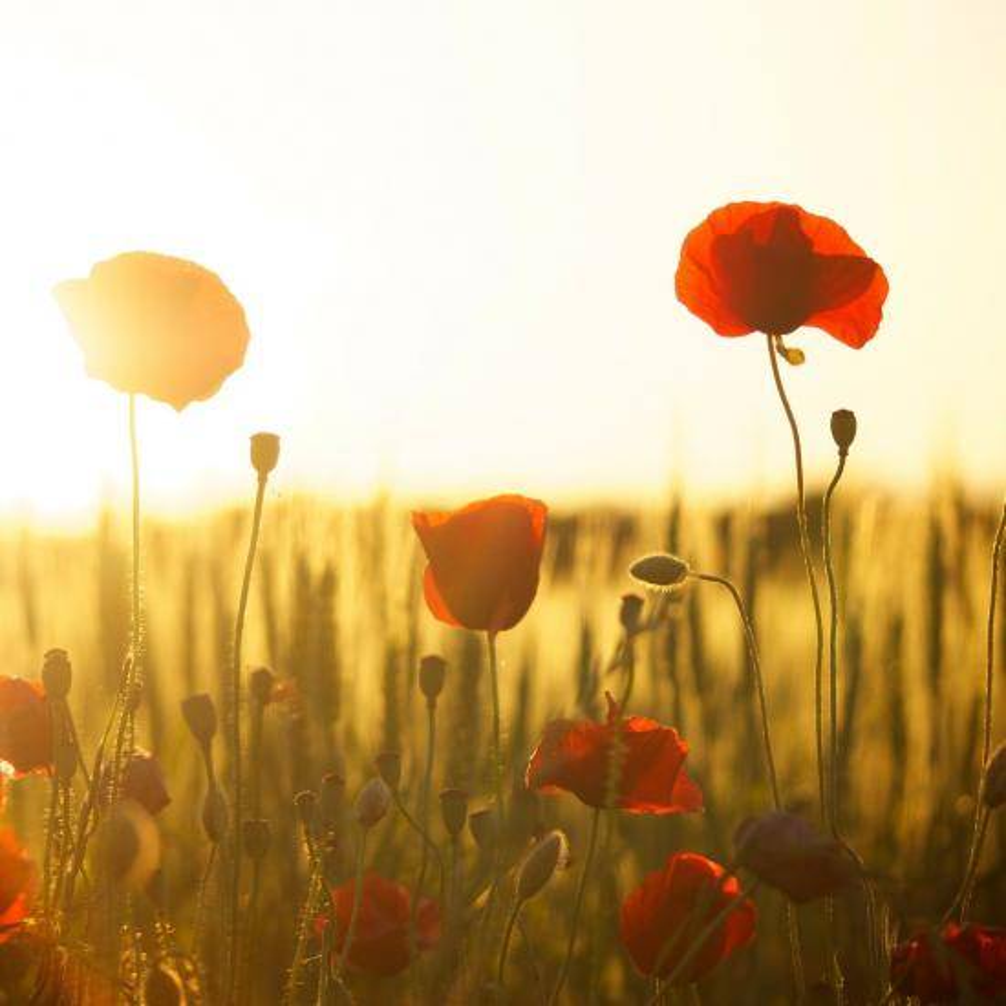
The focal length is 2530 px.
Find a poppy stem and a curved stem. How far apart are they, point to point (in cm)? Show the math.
Poppy stem: at (807, 569), depth ≈ 84.8 cm
Curved stem: at (756, 677), depth ≈ 80.3 cm
Difference in the image plane ≈ 3.9 cm
Depth difference = 84.8 − 80.3 = 4.5 cm
Straight-line distance = √(difference in the image plane² + depth difference²) = √(3.9² + 4.5²) = 6.0 cm
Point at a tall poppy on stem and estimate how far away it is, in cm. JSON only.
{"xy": [780, 300], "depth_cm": 91.5}
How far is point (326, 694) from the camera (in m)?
1.124
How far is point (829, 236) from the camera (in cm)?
91.8
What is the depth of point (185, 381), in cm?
88.8
